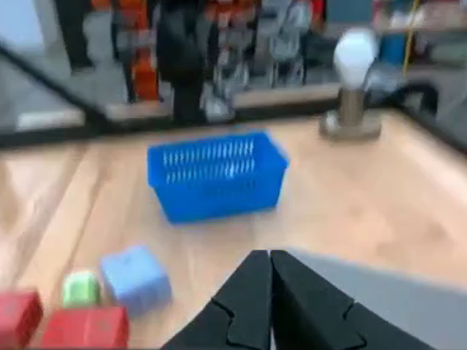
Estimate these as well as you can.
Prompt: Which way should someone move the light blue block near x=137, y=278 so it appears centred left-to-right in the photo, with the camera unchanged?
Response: Right

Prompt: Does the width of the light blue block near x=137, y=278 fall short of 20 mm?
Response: Nope

